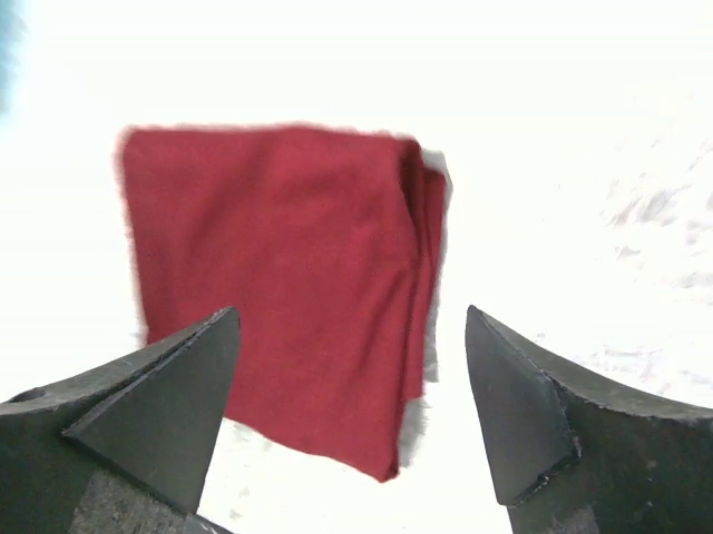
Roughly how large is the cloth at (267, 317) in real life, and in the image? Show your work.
Real size ≈ 22.1 cm
Edges: (256, 430), (287, 126)
Size in the image = √((287 − 256)² + (430 − 126)²) = 306 px
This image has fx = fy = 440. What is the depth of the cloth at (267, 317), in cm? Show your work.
Depth = focal length × real size ÷ size in the image = 440 × 22.1 ÷ 306 = 31.8 cm
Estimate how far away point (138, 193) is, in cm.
34.5
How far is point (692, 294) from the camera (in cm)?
22.5
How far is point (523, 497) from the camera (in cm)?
9.3
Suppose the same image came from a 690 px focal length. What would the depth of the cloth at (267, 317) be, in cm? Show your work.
Depth = focal length × real size ÷ size in the image = 690 × 22.1 ÷ 306 = 49.8 cm
